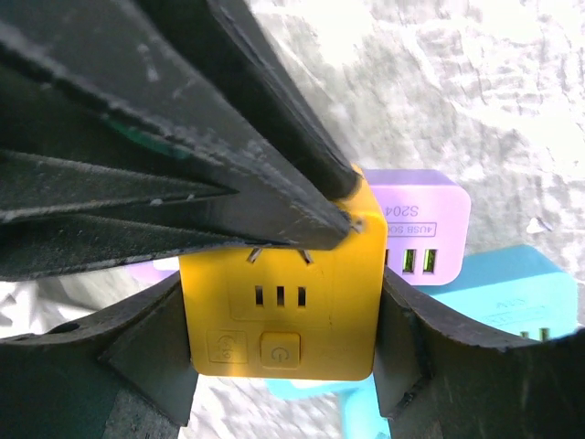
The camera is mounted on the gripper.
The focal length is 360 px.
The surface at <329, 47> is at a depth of 16.4 cm.
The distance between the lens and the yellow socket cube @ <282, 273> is 10.3 cm.
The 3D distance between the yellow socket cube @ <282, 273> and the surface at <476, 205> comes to 12.9 cm.
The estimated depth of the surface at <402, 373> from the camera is 8.6 cm.
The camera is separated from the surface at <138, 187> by 6.2 cm.
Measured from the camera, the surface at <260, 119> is 7.4 cm away.
